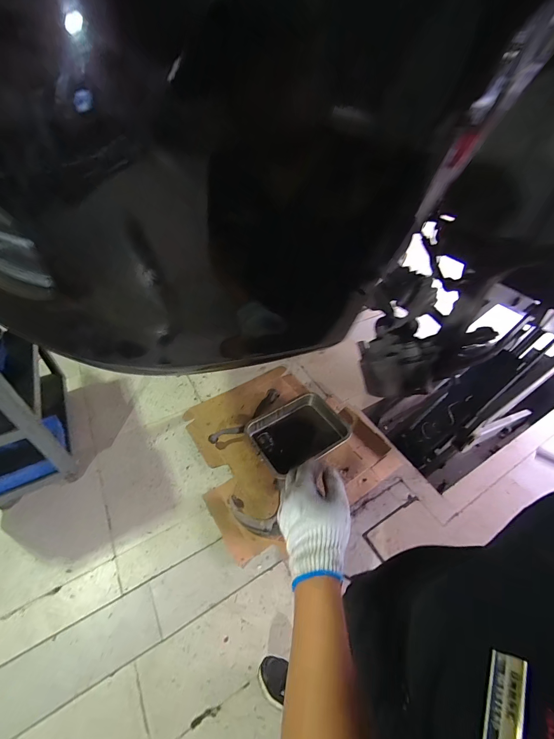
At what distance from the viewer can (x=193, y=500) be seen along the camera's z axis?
135.7 centimetres

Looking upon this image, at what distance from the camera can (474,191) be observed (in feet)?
2.218

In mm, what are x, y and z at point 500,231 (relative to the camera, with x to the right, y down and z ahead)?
(566, -350, 773)

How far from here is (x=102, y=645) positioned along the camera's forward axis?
1.027m

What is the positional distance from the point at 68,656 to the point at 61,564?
0.291 m

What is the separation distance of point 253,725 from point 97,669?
0.526 metres

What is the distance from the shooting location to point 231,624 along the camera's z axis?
108.1 centimetres

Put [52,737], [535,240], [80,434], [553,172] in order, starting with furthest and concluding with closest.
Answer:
1. [80,434]
2. [52,737]
3. [535,240]
4. [553,172]

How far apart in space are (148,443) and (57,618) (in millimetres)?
694

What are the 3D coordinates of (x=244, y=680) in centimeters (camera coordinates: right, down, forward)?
(-10.4, 100.3, 98.6)

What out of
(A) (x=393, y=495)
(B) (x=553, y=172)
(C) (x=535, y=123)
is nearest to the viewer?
(C) (x=535, y=123)

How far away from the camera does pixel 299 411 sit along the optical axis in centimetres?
163.3

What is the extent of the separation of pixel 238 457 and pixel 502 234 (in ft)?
4.289

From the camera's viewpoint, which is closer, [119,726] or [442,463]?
[119,726]

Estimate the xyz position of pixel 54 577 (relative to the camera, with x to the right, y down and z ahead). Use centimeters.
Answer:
(-83.4, 78.1, 114.6)

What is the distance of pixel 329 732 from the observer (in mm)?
255

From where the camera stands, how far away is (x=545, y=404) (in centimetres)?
176.7

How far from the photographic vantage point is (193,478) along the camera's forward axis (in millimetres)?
1423

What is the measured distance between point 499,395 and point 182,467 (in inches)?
62.99

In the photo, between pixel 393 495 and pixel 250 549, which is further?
pixel 393 495

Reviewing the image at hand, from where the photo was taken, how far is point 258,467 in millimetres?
1466

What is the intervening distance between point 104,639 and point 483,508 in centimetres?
154.1

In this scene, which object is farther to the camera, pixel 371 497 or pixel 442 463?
pixel 442 463
